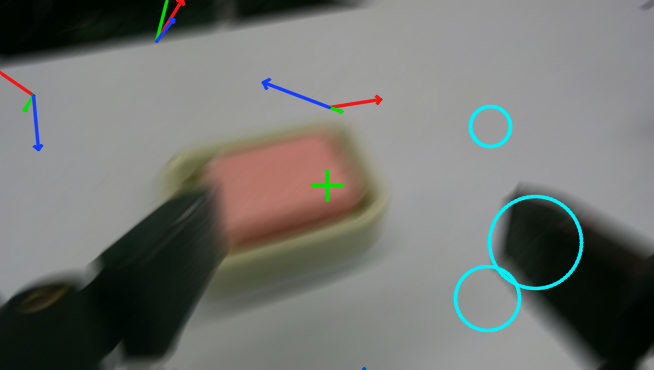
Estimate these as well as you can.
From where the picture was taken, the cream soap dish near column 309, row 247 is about 181 millimetres away.
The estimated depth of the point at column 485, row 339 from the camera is 182 millimetres.
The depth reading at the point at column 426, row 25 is 369 millimetres.
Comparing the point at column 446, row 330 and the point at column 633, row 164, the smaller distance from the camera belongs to the point at column 446, row 330.
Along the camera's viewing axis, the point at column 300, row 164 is 188 millimetres out.
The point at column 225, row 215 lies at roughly 169 millimetres from the camera.
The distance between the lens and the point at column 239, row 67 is 307 millimetres.
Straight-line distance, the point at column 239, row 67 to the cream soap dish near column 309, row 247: 203 millimetres.
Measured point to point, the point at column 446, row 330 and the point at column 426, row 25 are 320 millimetres apart.
